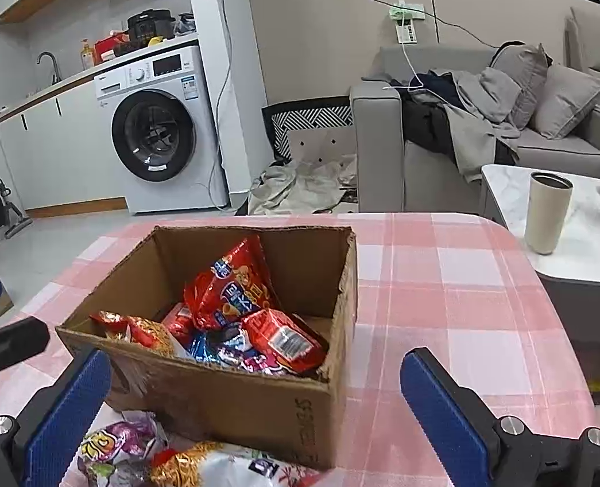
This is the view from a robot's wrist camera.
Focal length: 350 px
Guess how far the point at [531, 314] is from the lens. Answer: 1.2ft
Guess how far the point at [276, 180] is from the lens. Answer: 7.4ft
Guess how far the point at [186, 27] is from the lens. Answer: 6.0ft
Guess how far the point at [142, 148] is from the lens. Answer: 6.4ft
